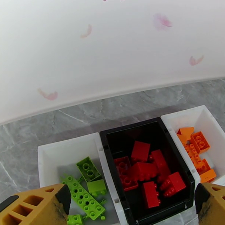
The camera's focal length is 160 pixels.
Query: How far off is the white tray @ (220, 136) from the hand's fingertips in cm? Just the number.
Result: 27.0
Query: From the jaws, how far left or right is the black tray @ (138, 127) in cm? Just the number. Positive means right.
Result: 0.8
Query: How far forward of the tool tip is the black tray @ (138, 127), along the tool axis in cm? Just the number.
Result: 18.8
